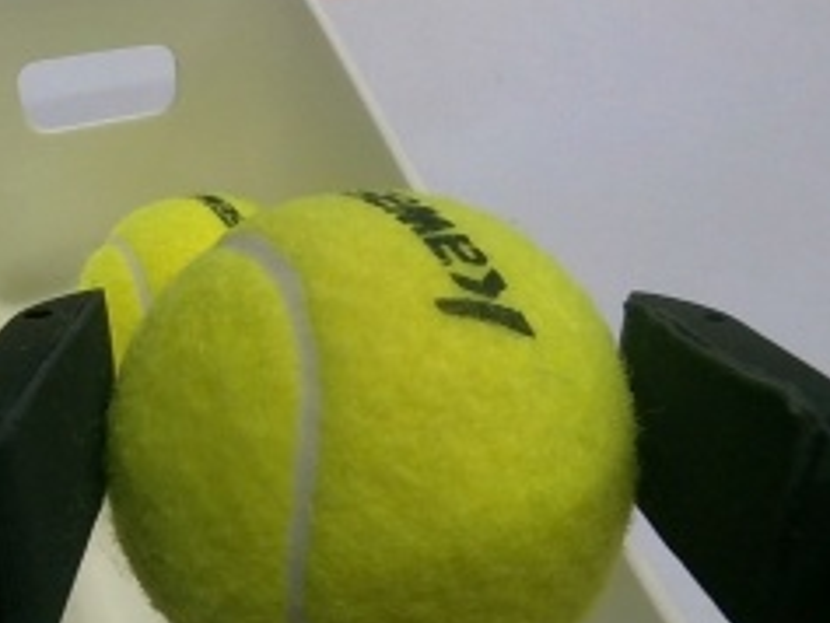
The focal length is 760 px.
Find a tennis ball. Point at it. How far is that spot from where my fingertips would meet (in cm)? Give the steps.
Where the fingertips would meet: at (348, 376), depth ≈ 10.8 cm
Tennis ball: at (372, 418), depth ≈ 6.6 cm
Forward = object depth - fingertip depth = 6.6 - 10.8 = -4.2 cm
Right of the fingertips ≈ 0.0 cm
Down from the fingertips ≈ 0.5 cm
Straight-line distance = √(forward² + right² + down²) = √((-4.2)² + 0.0² + 0.5²) = 4.2 cm
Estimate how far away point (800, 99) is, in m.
0.35
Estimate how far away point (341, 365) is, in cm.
6.7
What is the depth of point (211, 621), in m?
0.08
